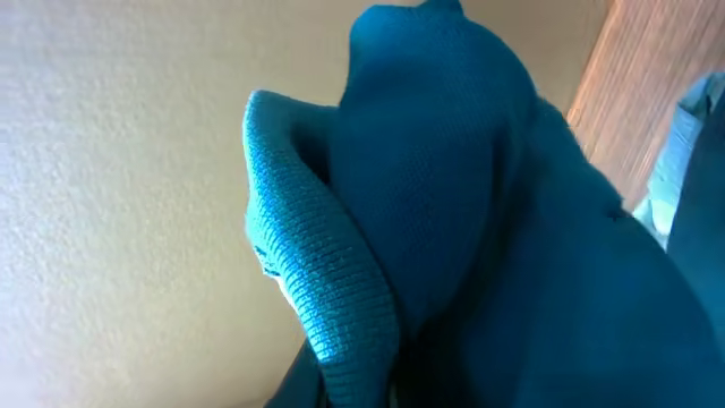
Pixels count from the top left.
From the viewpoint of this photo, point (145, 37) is 21.3 centimetres away.
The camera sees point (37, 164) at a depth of 22.7 centimetres.
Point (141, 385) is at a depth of 37.8 centimetres.
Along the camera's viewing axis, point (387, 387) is 6.5 centimetres out.
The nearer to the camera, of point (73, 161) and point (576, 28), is point (73, 161).
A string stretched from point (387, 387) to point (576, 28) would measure 40.2 centimetres.
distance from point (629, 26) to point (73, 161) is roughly 46.5 centimetres
